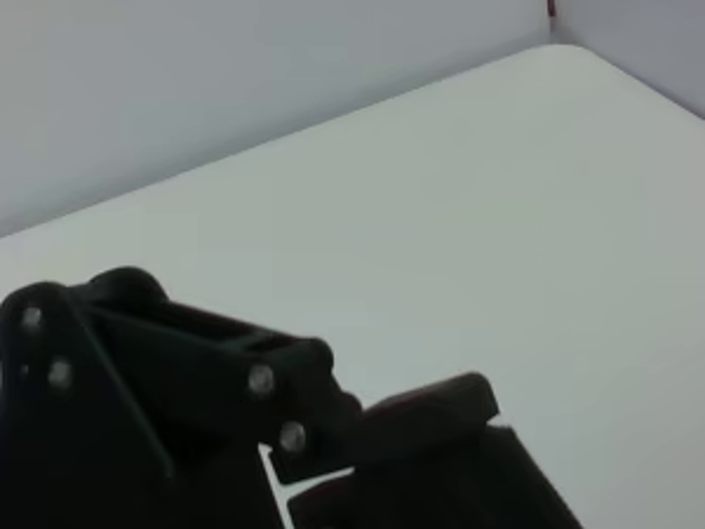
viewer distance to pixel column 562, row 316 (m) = 0.620
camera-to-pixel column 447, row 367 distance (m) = 0.604
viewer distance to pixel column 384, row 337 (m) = 0.631
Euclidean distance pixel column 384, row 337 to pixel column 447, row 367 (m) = 0.039
